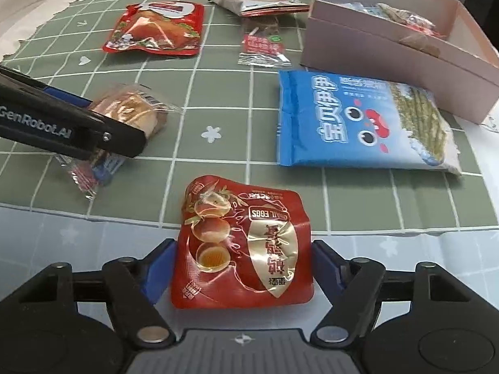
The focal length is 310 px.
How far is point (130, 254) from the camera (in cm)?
16.2
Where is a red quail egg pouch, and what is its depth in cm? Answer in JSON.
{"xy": [241, 248], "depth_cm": 12.4}
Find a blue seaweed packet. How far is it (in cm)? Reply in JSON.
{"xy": [357, 122], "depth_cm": 20.0}
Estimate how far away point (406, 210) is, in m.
0.181
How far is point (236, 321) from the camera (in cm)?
14.3
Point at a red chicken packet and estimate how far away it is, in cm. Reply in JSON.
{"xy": [157, 28], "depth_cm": 28.0}
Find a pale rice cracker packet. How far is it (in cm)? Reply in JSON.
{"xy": [260, 0], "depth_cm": 29.6}
